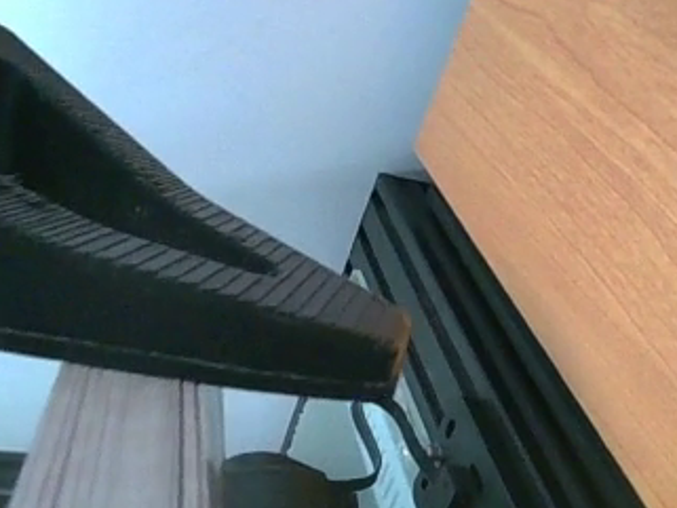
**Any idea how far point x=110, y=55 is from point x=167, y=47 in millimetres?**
32

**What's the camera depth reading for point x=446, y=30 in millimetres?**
506

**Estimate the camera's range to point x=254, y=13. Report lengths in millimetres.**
479

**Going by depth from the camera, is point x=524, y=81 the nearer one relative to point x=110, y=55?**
yes

